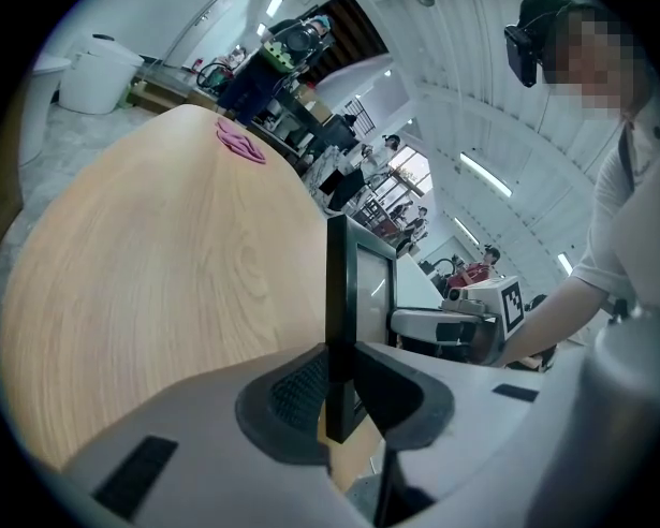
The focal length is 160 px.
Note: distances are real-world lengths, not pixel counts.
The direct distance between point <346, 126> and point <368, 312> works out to 128 inches.
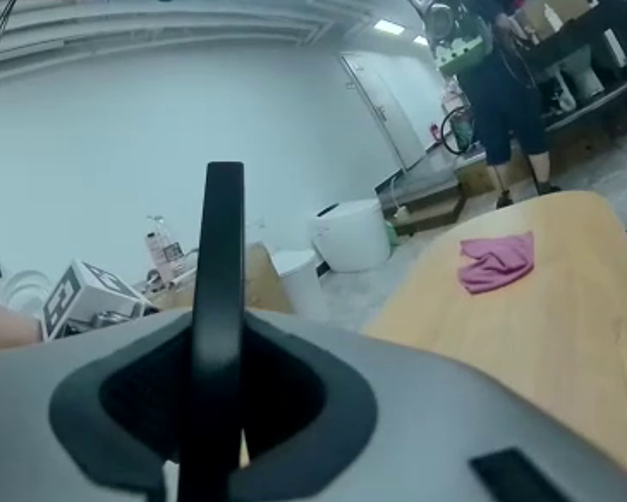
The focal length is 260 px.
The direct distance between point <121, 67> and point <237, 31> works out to 51 inches.
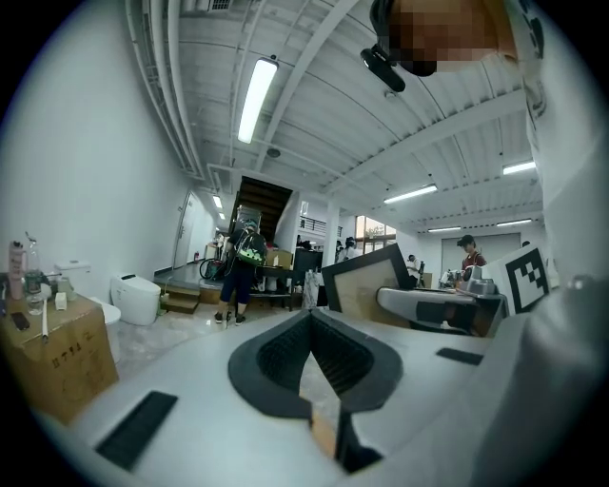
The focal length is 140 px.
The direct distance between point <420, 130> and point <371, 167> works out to 37 inches.
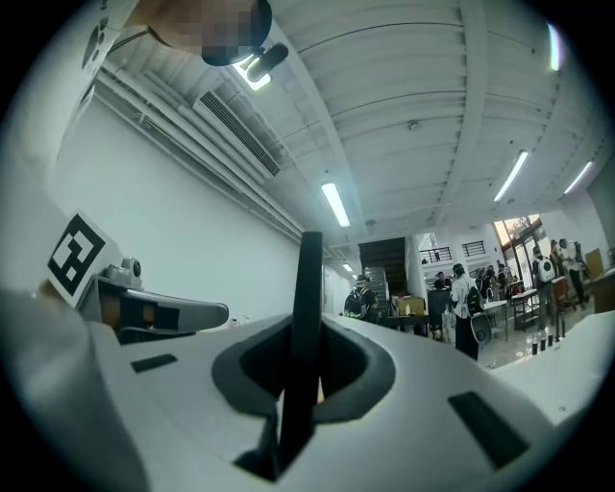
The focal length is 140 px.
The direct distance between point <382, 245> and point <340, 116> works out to 131 inches.
